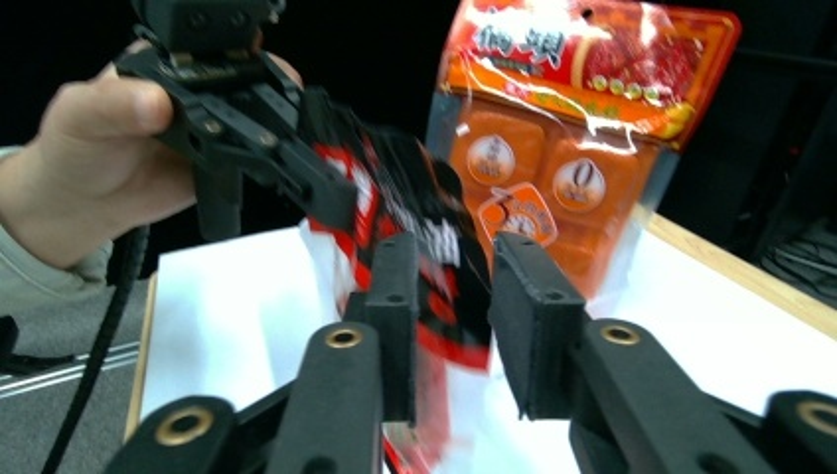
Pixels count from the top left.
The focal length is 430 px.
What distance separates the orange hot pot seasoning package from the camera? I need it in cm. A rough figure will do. 31 centimeters
